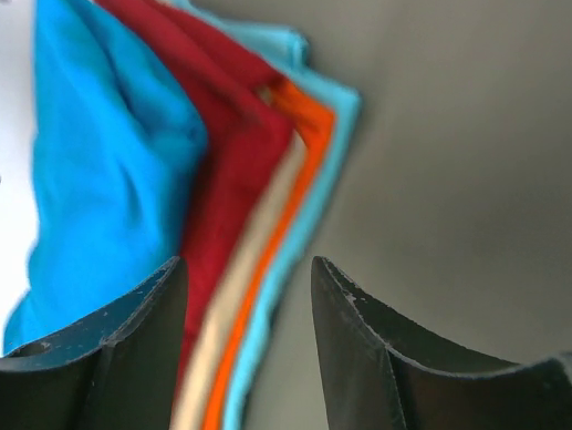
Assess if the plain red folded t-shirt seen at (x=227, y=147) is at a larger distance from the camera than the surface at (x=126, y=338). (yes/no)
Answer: Yes.
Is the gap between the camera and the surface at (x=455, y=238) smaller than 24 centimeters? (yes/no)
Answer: Yes.
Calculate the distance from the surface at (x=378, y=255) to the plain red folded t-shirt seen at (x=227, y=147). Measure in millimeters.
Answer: 73 millimeters.
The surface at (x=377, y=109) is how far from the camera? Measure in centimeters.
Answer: 17.3 centimeters.
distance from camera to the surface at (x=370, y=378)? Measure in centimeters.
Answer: 7.8 centimeters.
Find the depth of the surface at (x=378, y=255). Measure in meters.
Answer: 0.174 meters.
